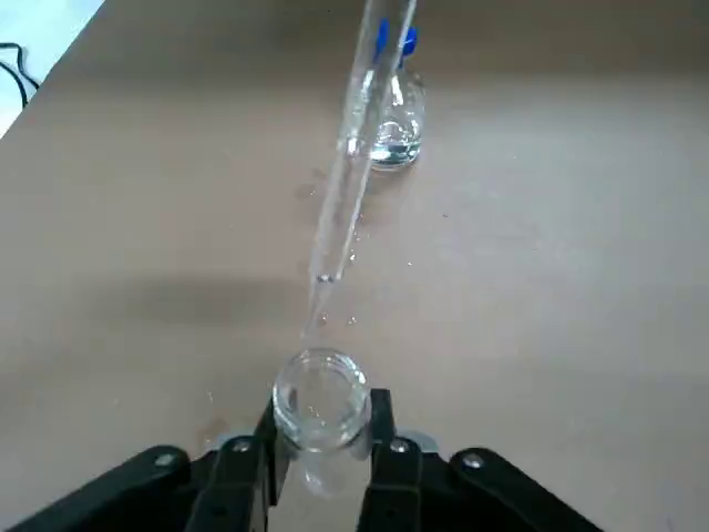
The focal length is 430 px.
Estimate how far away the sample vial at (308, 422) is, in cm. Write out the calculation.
Physical span ≈ 2.8 cm
Opposite edges: (275, 422), (368, 422)
Span in pixels = 368 - 275 = 93 px
Distance from the camera = focal length * physical span / span in pixels = 430 * 2.8 / 93 = 12.9 cm
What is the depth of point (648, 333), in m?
0.29
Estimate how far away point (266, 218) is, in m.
0.36
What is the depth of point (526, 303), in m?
0.30
